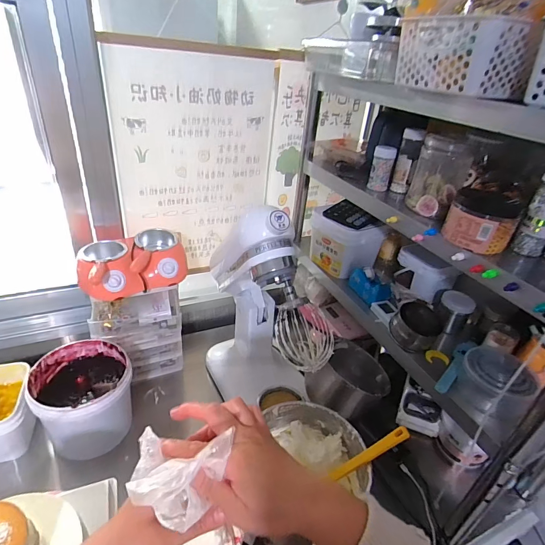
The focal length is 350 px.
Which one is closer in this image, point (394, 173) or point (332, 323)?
point (394, 173)

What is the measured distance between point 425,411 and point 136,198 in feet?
2.982

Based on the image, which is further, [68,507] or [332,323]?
[332,323]

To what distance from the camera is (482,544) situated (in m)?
0.704

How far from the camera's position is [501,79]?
0.509 m

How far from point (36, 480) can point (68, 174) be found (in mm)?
710

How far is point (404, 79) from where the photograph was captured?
586mm

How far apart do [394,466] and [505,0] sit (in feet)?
2.812

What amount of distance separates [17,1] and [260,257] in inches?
25.46

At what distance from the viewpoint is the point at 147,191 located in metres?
0.900

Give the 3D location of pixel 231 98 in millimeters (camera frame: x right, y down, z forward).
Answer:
(-102, -429, 875)

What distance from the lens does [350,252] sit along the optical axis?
2.872 ft

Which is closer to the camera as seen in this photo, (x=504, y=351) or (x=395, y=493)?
(x=504, y=351)

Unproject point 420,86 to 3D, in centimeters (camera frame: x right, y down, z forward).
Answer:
(23.8, -29.8, 56.8)

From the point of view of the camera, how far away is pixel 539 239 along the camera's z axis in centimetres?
54.8

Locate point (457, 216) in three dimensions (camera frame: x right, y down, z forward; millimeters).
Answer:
(289, -87, 553)

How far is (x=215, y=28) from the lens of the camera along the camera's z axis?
6.468ft

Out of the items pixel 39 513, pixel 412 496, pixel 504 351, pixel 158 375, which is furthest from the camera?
pixel 158 375

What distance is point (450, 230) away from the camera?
0.565m

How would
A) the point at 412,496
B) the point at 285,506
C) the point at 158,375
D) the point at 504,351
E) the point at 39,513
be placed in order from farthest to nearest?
the point at 158,375, the point at 412,496, the point at 504,351, the point at 39,513, the point at 285,506

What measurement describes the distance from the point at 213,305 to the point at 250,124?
565 millimetres

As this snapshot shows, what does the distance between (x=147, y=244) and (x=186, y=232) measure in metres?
0.160

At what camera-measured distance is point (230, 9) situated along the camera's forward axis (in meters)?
1.901
